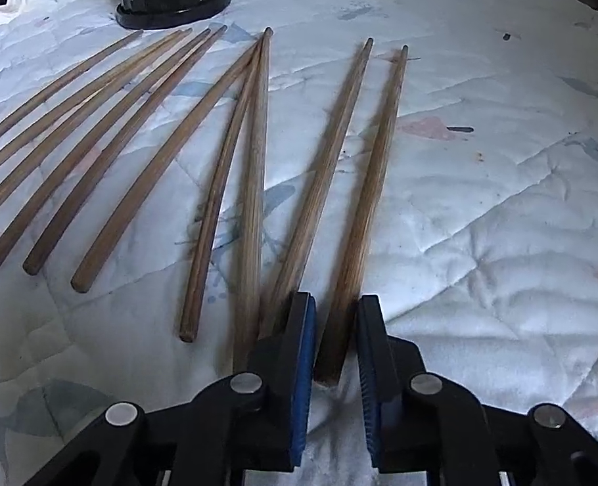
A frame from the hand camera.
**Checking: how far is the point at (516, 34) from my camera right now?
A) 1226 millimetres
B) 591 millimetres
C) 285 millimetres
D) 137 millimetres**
C) 285 millimetres

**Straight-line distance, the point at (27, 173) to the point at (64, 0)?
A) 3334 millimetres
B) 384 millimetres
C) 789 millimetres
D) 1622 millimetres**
B) 384 millimetres

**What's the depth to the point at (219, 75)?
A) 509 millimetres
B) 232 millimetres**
B) 232 millimetres

